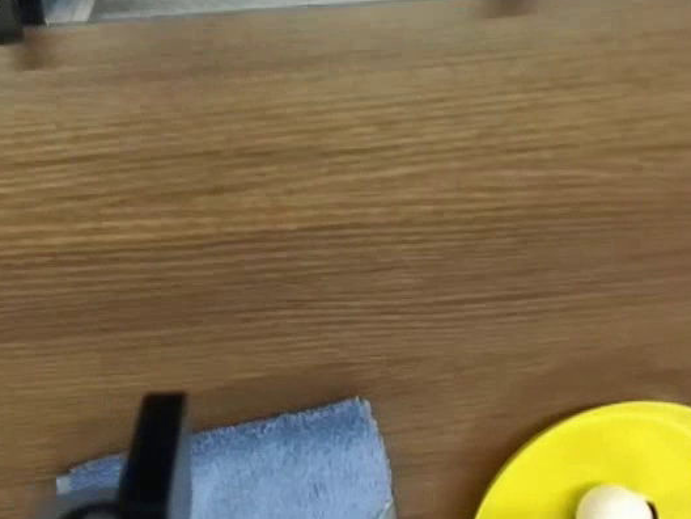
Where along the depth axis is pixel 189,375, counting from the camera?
about 489mm
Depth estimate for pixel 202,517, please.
about 479mm
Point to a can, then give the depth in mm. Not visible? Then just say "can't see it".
can't see it
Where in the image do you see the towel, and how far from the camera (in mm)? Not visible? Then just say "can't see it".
300,496, 480mm
